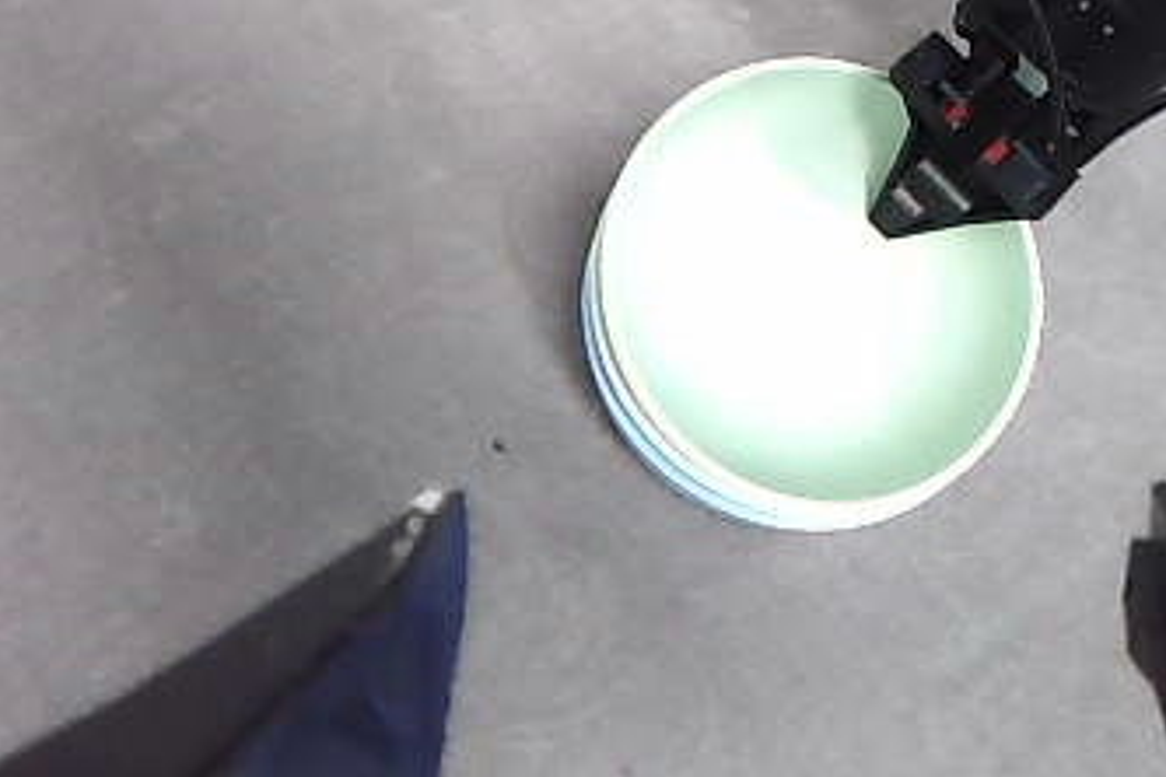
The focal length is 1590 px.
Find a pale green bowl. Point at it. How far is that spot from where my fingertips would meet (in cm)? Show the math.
Where the fingertips would meet: pixel (802, 543), depth ≈ 13.3 cm
Pale green bowl: pixel (828, 369), depth ≈ 51.5 cm
Forward = object depth - fingertip depth = 51.5 - 13.3 = 38.2 cm
Right of the fingertips ≈ 0.8 cm
Down from the fingertips ≈ 2.1 cm
Total distance = sqrt(forward^2 + right^2 + down^2) = sqrt(38.2^2 + 0.8^2 + 2.1^2) = 38.3 cm
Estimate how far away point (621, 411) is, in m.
0.50
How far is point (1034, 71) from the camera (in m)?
0.46
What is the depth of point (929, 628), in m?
0.51
